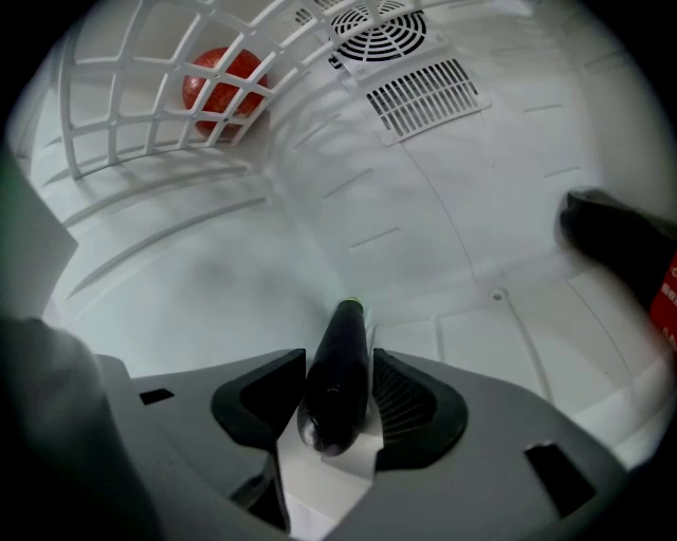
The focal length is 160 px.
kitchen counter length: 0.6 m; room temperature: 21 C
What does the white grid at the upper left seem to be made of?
White plastic or coated wire
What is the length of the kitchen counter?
The kitchen counter is 0.6 m long.
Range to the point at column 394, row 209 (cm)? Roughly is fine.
Its depth is about 13 cm.
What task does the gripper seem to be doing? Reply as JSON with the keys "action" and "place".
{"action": "holding a dark, elongated object, either putting it in or taking it out", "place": "inside what looks like a refrigerator"}
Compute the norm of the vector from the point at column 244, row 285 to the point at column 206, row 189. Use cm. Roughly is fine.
About 9 cm apart.
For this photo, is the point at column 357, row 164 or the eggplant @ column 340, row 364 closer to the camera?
The eggplant @ column 340, row 364 is in front.
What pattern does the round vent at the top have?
Concentric rings of dark slots
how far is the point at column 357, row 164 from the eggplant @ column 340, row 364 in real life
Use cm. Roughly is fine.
Roughly 16 cm.
